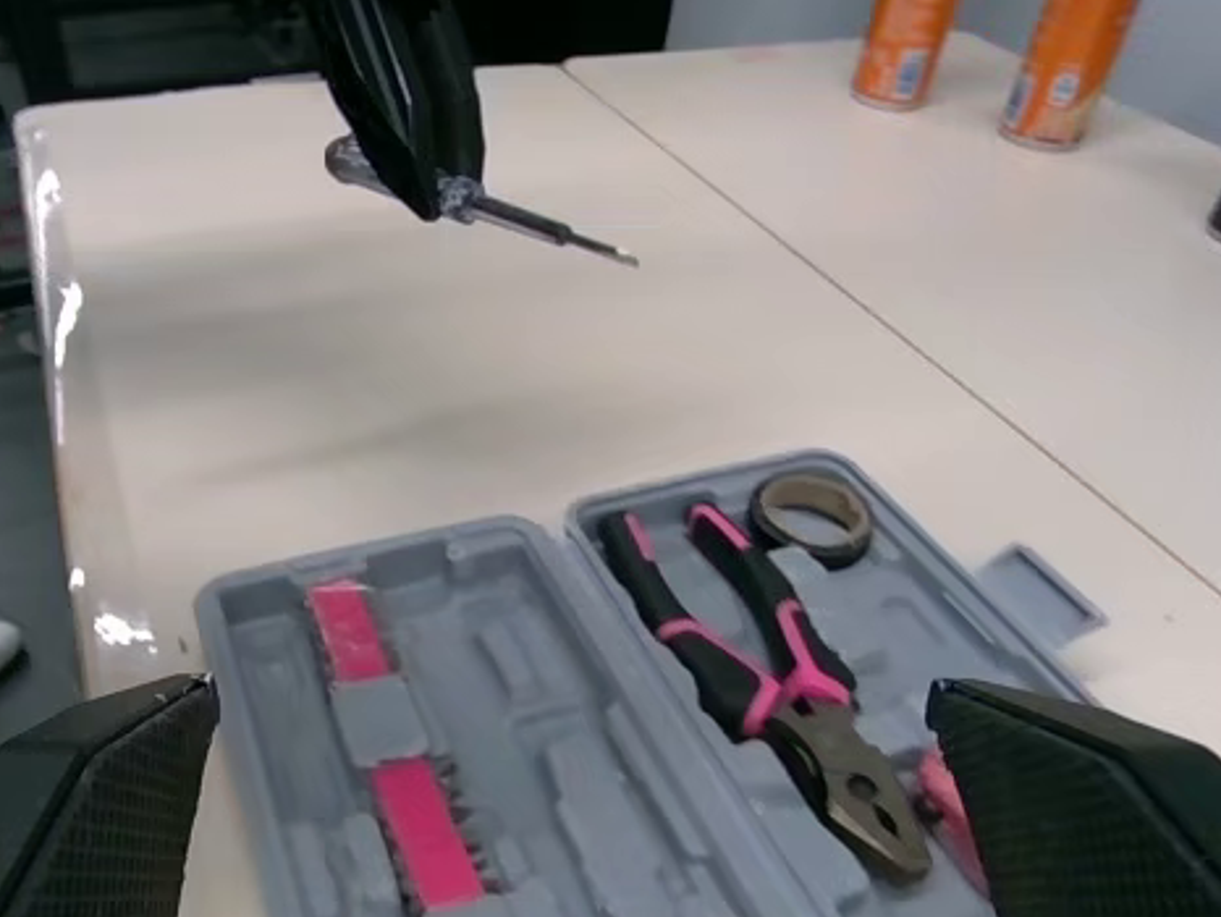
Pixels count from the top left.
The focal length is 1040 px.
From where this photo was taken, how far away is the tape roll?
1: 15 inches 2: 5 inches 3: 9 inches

1

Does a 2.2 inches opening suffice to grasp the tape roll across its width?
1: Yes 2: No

1

